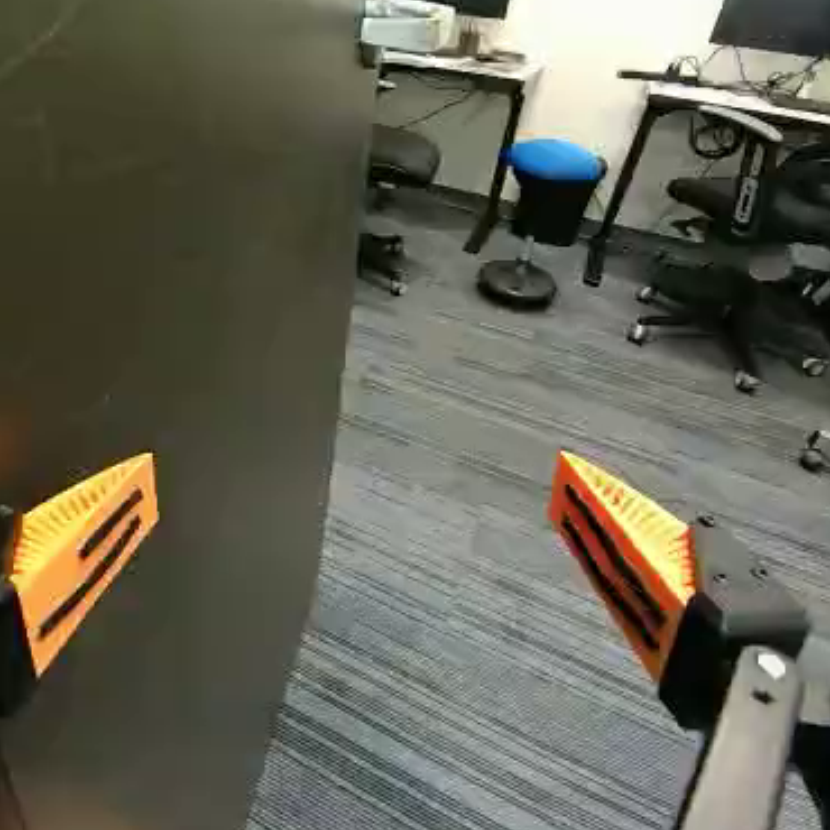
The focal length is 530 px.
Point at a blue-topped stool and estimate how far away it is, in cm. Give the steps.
Location: (555, 171)
Edge pixels: (500, 302), (565, 142)
Apparent size = sqrt((565 - 500)^2 + (302 - 142)^2) = 173 px
Real size ≈ 60.4 cm
Depth = focal length * real size / apparent size = 530 * 60.4 / 173 = 185.0 cm
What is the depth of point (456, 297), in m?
2.147
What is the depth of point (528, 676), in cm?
97.1
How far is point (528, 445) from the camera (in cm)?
147.6
